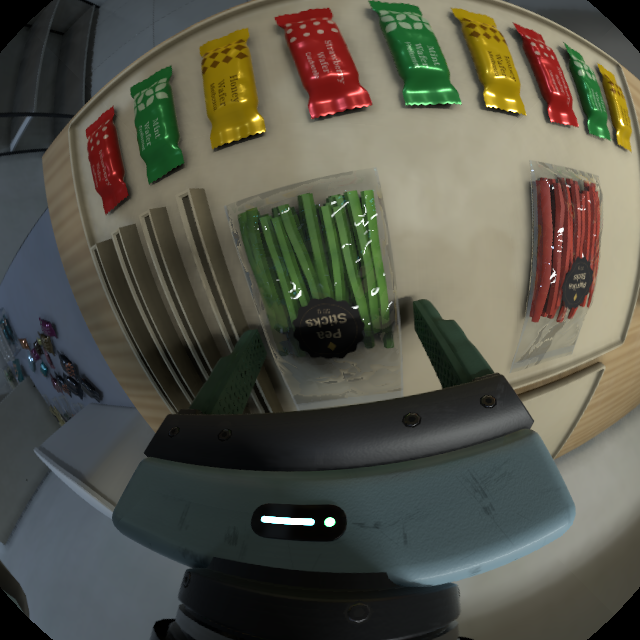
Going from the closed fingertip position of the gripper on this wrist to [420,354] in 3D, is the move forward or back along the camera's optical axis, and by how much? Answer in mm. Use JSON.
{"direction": "forward", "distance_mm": 21}

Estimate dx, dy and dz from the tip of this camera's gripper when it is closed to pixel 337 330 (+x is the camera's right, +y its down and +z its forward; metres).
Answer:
(0.000, 0.000, -0.009)

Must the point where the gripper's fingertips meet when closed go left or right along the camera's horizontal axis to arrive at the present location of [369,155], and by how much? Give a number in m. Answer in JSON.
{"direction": "right", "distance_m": 0.018}

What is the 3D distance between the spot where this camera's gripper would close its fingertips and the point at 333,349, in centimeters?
1.2

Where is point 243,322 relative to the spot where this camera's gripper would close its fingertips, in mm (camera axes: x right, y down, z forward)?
(-62, -4, 14)

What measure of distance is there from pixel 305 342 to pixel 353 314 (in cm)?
3.4

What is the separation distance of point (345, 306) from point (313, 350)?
0.034 metres

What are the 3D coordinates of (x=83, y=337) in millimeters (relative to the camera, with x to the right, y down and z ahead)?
(-414, 31, 301)

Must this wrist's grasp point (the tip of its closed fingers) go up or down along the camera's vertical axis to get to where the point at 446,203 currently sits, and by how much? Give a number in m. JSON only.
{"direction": "up", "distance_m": 0.075}

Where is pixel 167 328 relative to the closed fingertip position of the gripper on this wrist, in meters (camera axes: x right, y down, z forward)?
(-0.128, 0.001, 0.018)

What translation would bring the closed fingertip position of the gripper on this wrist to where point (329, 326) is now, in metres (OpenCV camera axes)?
(-0.004, -0.002, -0.009)

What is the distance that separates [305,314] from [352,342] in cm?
3.2

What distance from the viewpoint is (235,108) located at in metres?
0.097

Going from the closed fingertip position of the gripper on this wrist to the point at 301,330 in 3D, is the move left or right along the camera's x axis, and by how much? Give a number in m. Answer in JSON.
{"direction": "left", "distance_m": 0.020}

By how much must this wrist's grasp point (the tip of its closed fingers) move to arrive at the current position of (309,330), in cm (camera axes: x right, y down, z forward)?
(-1.6, 0.0, -0.6)

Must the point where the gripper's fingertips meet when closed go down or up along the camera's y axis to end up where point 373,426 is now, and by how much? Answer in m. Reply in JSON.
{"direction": "down", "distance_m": 0.020}

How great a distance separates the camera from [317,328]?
14.5 centimetres

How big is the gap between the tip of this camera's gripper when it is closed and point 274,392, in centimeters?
8.5

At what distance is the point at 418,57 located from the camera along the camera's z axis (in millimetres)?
74

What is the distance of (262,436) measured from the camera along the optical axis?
0.060 meters
